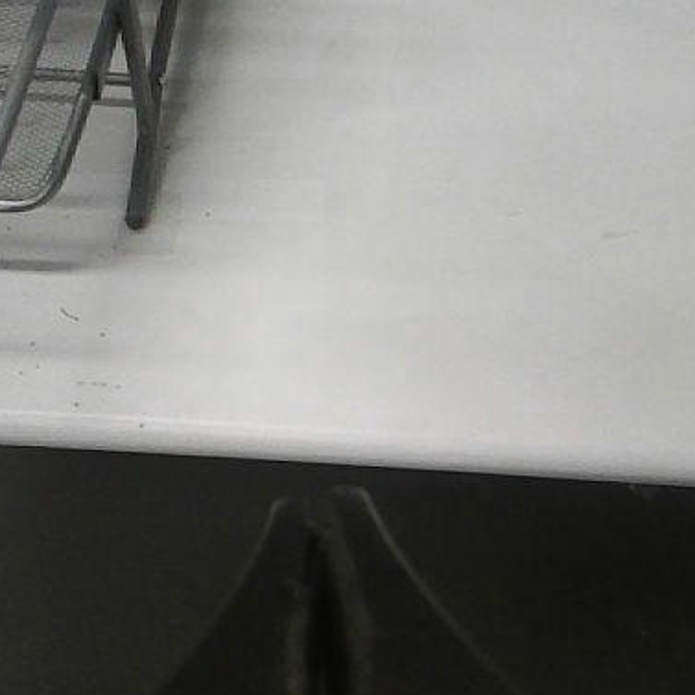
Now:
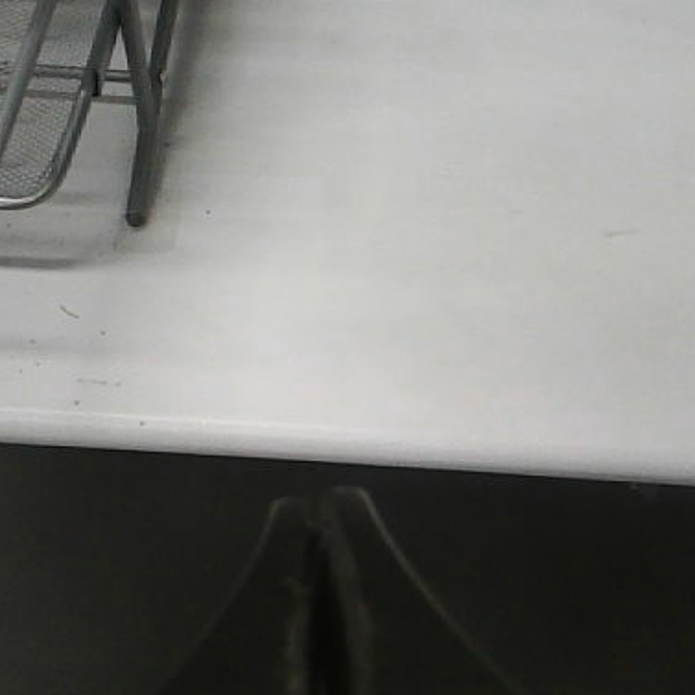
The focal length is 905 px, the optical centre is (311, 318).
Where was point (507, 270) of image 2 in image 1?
[506, 271]
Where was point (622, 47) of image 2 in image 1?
[620, 49]
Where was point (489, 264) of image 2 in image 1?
[488, 266]
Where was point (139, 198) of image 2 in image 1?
[139, 200]
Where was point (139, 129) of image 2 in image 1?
[138, 132]
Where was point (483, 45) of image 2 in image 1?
[482, 47]
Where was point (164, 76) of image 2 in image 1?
[164, 79]
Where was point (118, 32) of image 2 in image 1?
[118, 35]
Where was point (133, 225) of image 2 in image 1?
[133, 228]
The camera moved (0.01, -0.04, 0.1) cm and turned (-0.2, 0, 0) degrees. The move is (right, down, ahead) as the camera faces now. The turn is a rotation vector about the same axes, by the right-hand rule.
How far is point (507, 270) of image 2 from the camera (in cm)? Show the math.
In image 1: (506, 271)
Lens distortion: small
Without the rotation = (506, 271) rotated by (0.2, 0, 0) degrees = (506, 268)
Disparity in y = 268 - 270 = -2 px, too small to triangulate
Depth by eye: about 44.4 cm
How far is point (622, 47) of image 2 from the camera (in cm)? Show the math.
In image 1: (620, 49)
Lens distortion: small
Without the rotation = (620, 49) rotated by (0.2, 0, 0) degrees = (620, 46)
Disparity in x = 620 - 622 = -2 px, too small to triangulate
Depth by eye: about 52.5 cm
